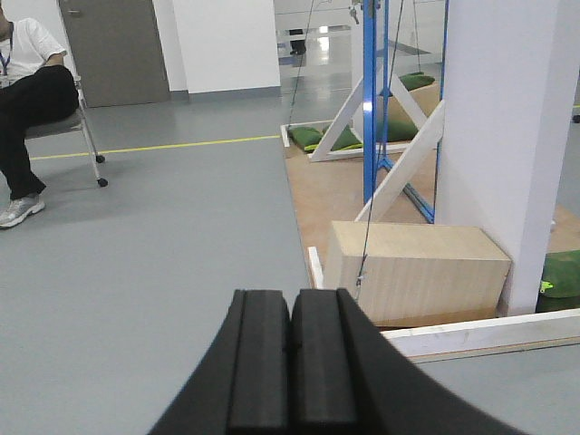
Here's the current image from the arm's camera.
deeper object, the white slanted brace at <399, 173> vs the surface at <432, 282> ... the white slanted brace at <399, 173>
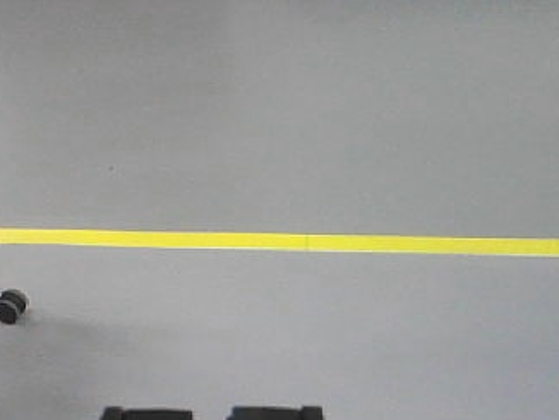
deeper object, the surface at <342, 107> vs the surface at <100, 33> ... the surface at <100, 33>
